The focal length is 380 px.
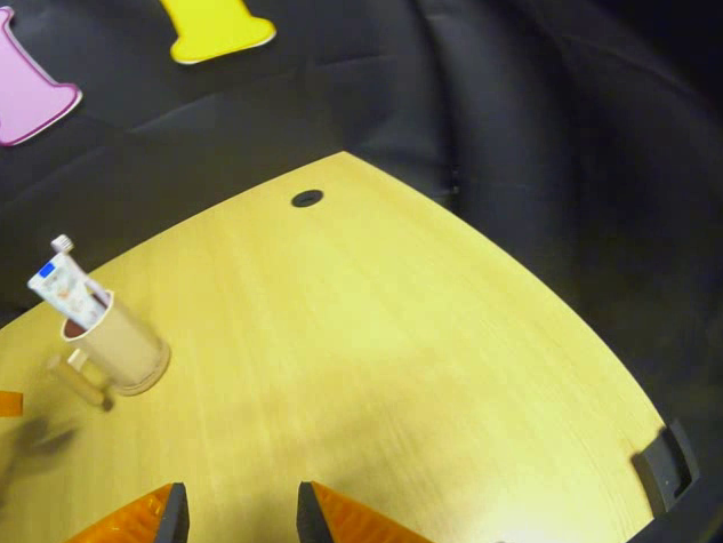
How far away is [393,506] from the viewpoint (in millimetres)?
203

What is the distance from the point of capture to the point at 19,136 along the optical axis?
33.7 centimetres

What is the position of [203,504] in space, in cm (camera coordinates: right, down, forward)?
(-11.2, 21.1, 21.7)

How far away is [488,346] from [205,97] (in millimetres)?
546

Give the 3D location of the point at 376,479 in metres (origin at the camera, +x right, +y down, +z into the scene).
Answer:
(0.022, 0.161, 0.222)

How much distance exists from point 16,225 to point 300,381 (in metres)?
0.57

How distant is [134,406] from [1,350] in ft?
1.52

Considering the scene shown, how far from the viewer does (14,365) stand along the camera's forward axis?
1.313ft

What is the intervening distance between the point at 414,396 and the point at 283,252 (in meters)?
0.28

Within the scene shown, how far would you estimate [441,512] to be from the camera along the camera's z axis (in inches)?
7.59

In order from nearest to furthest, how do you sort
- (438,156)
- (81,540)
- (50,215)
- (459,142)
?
1. (81,540)
2. (50,215)
3. (459,142)
4. (438,156)

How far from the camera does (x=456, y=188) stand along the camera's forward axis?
27.36 inches

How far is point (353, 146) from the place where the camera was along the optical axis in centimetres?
70.3

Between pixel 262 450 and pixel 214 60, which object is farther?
pixel 214 60

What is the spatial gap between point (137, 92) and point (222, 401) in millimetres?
511

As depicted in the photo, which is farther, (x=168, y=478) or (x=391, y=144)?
(x=391, y=144)

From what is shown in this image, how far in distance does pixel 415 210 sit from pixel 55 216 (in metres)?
0.57

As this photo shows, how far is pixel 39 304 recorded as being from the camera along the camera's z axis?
0.53m

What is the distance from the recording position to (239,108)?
53.5 centimetres

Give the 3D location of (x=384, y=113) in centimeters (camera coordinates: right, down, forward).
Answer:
(6.8, -33.7, 64.6)

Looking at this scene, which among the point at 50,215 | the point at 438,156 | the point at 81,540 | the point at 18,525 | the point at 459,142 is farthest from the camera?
the point at 438,156

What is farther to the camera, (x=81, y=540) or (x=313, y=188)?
(x=313, y=188)

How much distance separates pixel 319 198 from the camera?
567 mm
